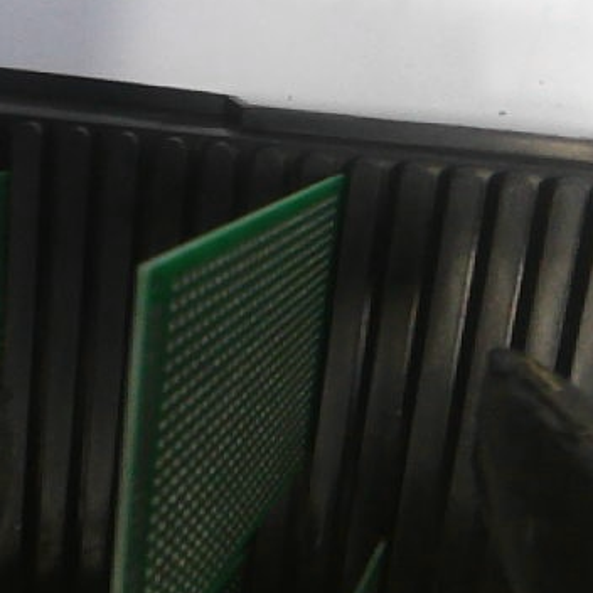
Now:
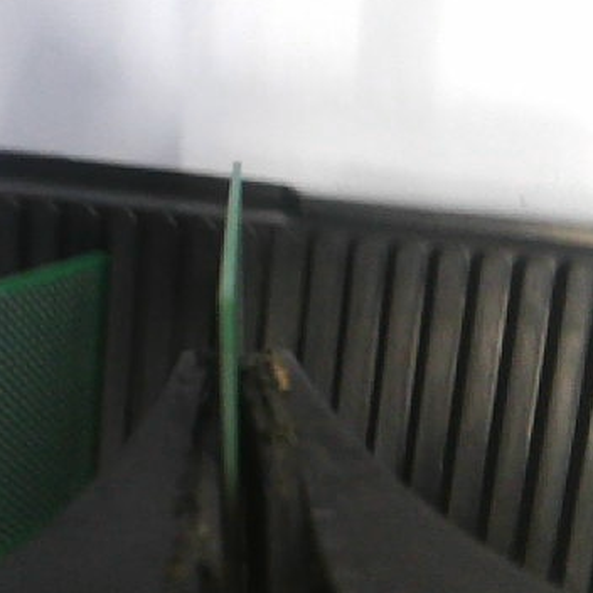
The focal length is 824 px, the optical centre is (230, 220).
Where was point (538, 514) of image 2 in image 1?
hidden
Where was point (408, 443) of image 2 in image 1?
[363, 390]
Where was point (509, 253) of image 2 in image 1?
[484, 170]
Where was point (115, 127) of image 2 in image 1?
[27, 25]
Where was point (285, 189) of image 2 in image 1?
[225, 98]
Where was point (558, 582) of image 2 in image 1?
hidden
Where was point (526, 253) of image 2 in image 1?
[504, 170]
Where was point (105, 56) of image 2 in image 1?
out of view
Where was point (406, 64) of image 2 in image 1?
out of view
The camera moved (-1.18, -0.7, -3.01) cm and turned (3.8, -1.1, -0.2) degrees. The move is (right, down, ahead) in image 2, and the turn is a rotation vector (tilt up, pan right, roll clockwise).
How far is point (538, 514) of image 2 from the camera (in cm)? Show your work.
Same point in image 1: hidden, so can't triangulate
Estimated depth ≈ 19.0 cm
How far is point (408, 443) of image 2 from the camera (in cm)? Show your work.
Same point in image 1: (363, 390)
Lens distortion: small
Corrected for the turn = (363, 390) rotated by (-3.8, 1.1, 0.2) degrees = (381, 449)
Disparity in x = 381 − 408 = -27 px
Pixels from centre = 381 − 230 = 151 px
Depth = (focal length × move right − pixels from centre × move ahead) ÷ disparity = (824 × (-1.18) − 151 × (-3.01)) ÷ (-27) = (-972.32 − (-454.51)) ÷ (-27) = -517.81 ÷ (-27) = 19.2 cm
